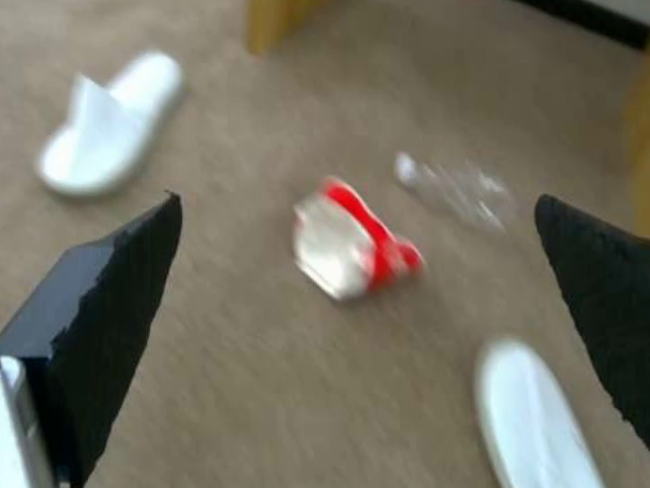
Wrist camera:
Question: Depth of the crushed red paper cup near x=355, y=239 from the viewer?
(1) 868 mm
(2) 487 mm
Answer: (2) 487 mm

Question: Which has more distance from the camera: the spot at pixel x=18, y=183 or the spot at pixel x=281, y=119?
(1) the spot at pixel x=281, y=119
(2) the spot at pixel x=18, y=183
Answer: (1) the spot at pixel x=281, y=119

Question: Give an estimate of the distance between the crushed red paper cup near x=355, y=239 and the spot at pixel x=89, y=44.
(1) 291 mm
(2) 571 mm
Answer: (2) 571 mm

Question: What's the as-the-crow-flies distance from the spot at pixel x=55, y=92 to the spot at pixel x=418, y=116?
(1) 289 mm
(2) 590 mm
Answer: (2) 590 mm

